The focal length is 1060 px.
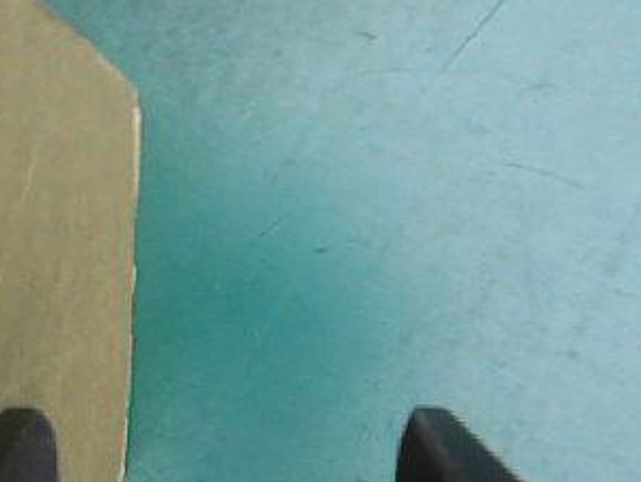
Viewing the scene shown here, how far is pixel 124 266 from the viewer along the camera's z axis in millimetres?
251

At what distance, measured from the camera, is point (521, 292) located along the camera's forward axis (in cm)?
27.3

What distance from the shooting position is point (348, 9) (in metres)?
0.268

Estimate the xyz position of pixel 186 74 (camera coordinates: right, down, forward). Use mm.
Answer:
(-34, -42, 267)

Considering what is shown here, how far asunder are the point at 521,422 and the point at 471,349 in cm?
2.2

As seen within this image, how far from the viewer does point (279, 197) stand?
270 millimetres

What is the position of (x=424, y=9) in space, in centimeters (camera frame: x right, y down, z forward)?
(2.6, -5.8, 26.9)

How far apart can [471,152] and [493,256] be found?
0.026 m

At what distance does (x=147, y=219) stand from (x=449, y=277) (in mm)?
77

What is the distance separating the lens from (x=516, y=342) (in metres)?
0.274

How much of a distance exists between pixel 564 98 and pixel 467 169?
0.029 meters

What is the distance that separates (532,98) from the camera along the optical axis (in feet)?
0.889

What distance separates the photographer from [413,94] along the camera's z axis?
0.270m

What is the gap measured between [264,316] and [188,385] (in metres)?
0.026

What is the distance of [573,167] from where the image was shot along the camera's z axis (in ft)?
0.893

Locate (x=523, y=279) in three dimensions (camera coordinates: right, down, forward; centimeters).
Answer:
(5.0, 1.0, 27.3)

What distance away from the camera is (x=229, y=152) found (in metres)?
0.268

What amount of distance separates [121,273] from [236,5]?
2.92 inches
